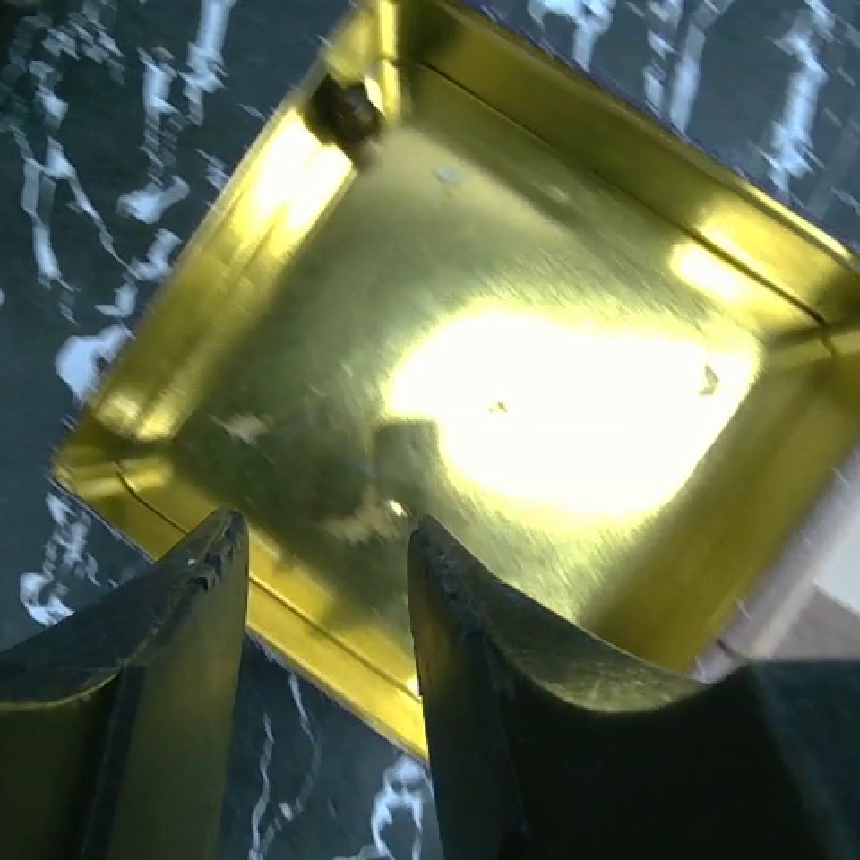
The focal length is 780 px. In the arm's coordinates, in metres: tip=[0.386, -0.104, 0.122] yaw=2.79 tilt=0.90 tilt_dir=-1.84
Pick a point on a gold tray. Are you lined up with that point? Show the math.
Gold tray: at (500, 326)
Spot straight below the gripper: (358, 499)
Offset right in the image ≈ 0.044 m
Offset up in the image ≈ 0.054 m
Image right, in the arm's axes = (cos(yaw), sin(yaw)) = (cos(2.79), sin(2.79)) = (-0.939, 0.344)
Image up, in the arm's axes = (-sin(yaw), cos(yaw)) = (-0.344, -0.939)
Move = offset right × image right + offset up × image up = 0.044 × (-0.939, 0.344) + 0.054 × (-0.344, -0.939) = (-0.060, -0.036) m
New position = tip + move = (0.386, -0.104) + (-0.060, -0.036) = (0.326, -0.140) m
Distance to move = √((-0.060)² + (-0.036)²) = 0.070 m
Lined up (within 0.02 m)? 0.070 ≥ 0.02, so no
